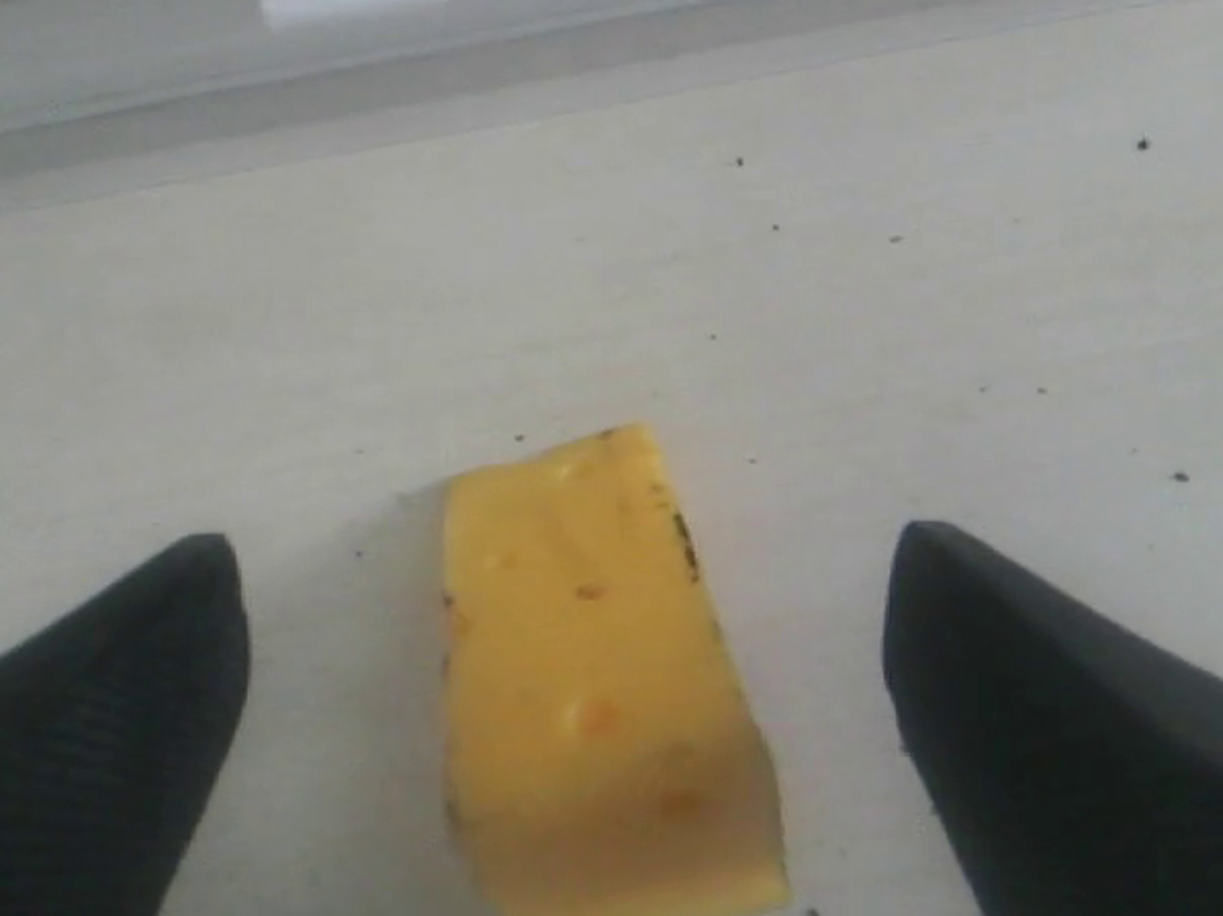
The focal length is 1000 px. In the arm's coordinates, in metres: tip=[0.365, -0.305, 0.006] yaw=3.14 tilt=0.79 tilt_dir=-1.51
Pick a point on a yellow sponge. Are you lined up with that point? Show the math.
Yellow sponge: at (600, 712)
Going straight down, the gripper lands at: (578, 666)
Error right in the picture: about 0.003 m
Error up in the picture: about -0.008 m
Picture right, in the arm's axes = (cos(yaw), sin(yaw)) = (cos(3.14), sin(3.14)) = (-1.000, 0.002)
Picture up, in the arm's axes = (-sin(yaw), cos(yaw)) = (-0.002, -1.000)
Move = error right * picture right + error up * picture up = 0.003 * (-1.000, 0.002) + (-0.008) * (-0.002, -1.000) = (-0.003, 0.008) m
Goal = tip + move = (0.365, -0.305) + (-0.003, 0.008) = (0.362, -0.297) m
Length of the move = sqrt((-0.003)^2 + 0.008^2) = 0.009 m
Lined up (within 0.02 m)? 0.009 < 0.02, so yes
